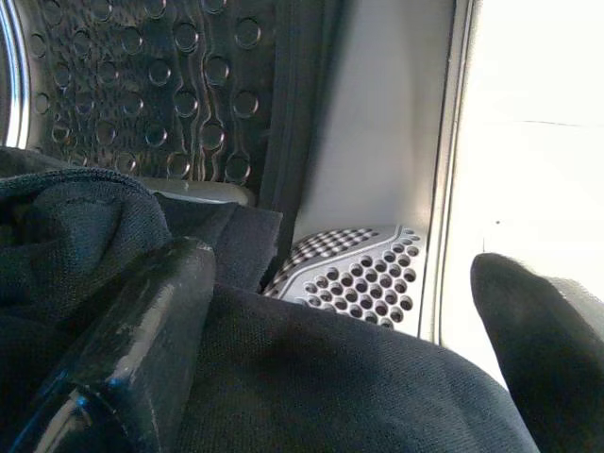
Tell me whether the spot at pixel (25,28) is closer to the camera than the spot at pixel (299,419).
no
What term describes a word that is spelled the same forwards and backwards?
A palindrome
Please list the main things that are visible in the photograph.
Dark fabric, metal drum, perforated grey panel, gripper fingers
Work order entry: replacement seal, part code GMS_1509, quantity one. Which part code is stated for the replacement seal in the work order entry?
The part code stated for the replacement seal is GMS_1509.
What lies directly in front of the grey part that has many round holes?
Dark fabric lies directly in front of the grey part with round holes.
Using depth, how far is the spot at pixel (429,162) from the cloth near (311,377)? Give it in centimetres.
13.3 centimeters
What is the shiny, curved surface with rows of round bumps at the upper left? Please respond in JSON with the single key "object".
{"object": "metal drum"}
